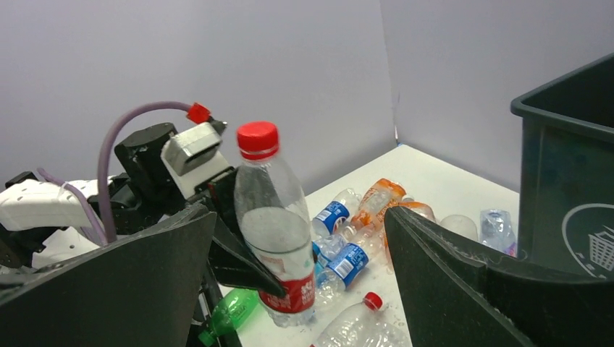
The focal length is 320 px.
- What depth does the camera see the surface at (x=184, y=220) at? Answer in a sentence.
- In camera coordinates, the surface at (x=184, y=220) has a depth of 120 millimetres.
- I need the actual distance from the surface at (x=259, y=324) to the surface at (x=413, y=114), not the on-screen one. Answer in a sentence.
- Measured point to point, the surface at (x=259, y=324) and the surface at (x=413, y=114) are 716 millimetres apart.
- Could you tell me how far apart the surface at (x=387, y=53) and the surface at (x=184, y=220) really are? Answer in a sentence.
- The real-world distance between the surface at (x=387, y=53) and the surface at (x=184, y=220) is approximately 936 millimetres.
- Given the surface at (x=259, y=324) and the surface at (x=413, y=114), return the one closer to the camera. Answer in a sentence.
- Of the two, the surface at (x=259, y=324) and the surface at (x=413, y=114), the one nearest the camera is the surface at (x=259, y=324).
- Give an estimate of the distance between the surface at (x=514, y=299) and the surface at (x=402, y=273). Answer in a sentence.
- The 3D distance between the surface at (x=514, y=299) and the surface at (x=402, y=273) comes to 68 millimetres.
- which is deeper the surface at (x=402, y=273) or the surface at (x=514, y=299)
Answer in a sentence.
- Looking at the surface at (x=402, y=273) and the surface at (x=514, y=299), the one further back is the surface at (x=402, y=273).
